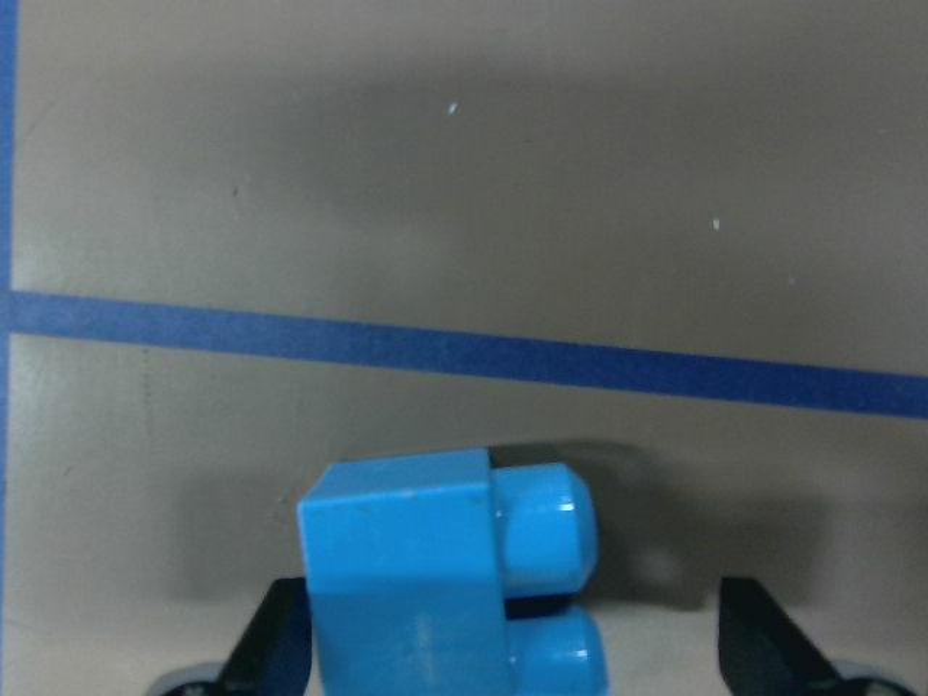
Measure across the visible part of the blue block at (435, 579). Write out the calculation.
True span ≈ 5.7 cm
Edges: (308, 588), (592, 568)
Apparent span = sqrt((592 - 308)^2 + (588 - 568)^2) = 285 px
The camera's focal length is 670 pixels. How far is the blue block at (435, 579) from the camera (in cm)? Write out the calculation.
Depth = focal length * true span / apparent span = 670 * 5.7 / 285 = 13.4 cm
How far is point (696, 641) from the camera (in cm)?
16.3
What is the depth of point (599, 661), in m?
0.141
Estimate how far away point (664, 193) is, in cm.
15.4
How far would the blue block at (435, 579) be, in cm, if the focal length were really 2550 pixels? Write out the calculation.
Depth = focal length * true span / apparent span = 2550 * 5.7 / 285 = 51.0 cm
